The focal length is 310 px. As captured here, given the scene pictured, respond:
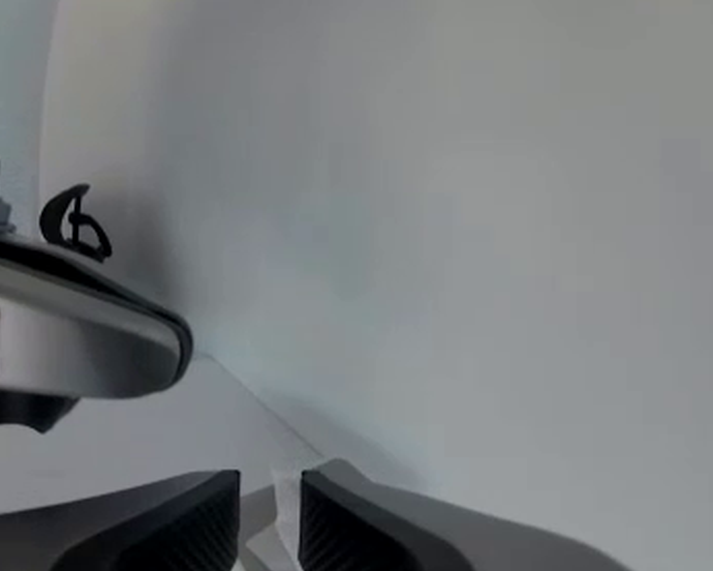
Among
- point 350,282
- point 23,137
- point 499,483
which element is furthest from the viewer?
point 23,137

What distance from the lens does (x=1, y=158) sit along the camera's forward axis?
0.57m

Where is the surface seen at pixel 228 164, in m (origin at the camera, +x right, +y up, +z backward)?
(-0.181, 0.185, -0.424)

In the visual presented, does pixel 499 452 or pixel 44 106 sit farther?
pixel 44 106

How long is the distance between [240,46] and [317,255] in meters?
0.35

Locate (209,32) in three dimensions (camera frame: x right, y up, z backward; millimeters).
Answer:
(-223, 457, -431)

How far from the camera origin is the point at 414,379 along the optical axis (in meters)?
0.30

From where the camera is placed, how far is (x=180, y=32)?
0.48 m

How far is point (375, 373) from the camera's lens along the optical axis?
0.32m

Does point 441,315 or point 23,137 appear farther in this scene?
point 23,137

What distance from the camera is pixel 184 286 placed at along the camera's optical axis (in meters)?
0.51

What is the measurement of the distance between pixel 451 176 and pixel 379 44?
15.8cm

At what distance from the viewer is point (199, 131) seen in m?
0.46

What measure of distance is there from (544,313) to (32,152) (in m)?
1.35

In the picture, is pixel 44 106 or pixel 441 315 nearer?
pixel 441 315

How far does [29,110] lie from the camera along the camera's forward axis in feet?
1.99

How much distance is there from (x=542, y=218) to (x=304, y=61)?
307mm

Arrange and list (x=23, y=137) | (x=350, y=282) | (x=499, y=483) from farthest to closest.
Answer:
(x=23, y=137) > (x=350, y=282) > (x=499, y=483)

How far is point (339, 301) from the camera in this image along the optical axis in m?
0.34

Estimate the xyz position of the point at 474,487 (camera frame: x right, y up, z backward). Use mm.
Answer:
(120, -182, -263)

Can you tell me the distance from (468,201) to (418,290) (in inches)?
3.43

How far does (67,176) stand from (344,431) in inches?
47.68

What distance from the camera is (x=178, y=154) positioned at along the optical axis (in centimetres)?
50.3
